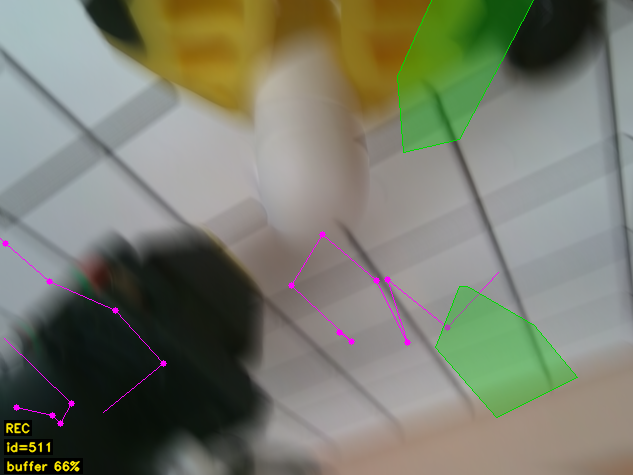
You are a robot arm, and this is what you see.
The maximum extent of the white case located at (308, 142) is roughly 3cm.
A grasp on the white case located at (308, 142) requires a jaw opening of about 2cm.
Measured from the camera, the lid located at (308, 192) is 7cm away.
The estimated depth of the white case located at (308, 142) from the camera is 6cm.
